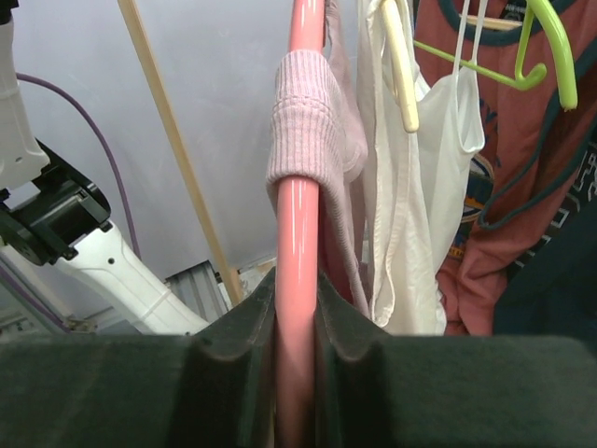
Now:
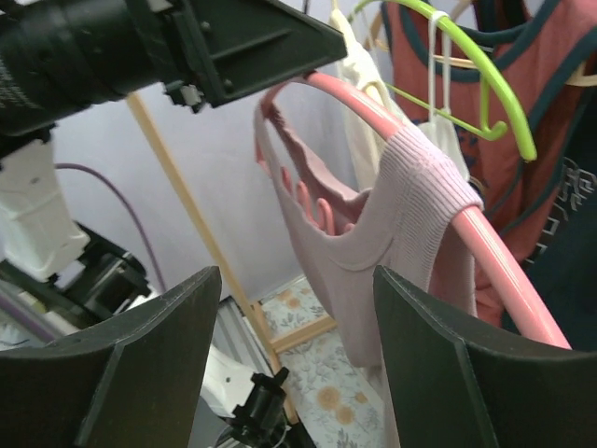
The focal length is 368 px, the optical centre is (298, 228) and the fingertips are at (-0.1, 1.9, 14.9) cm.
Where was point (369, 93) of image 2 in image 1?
[386, 8]
